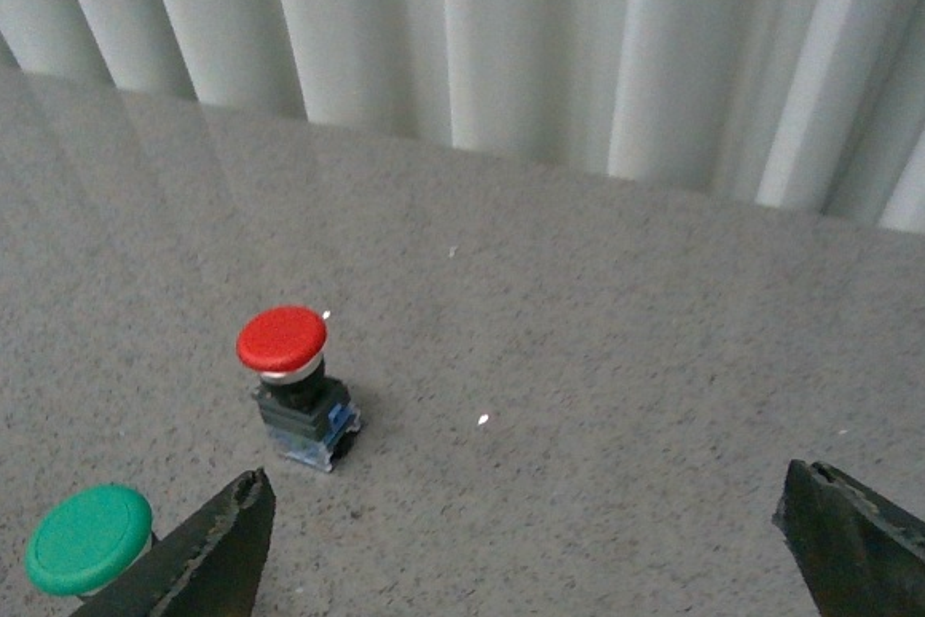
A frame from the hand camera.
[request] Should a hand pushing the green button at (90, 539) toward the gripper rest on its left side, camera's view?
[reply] Yes
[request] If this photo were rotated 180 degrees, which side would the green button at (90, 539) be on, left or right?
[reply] Right
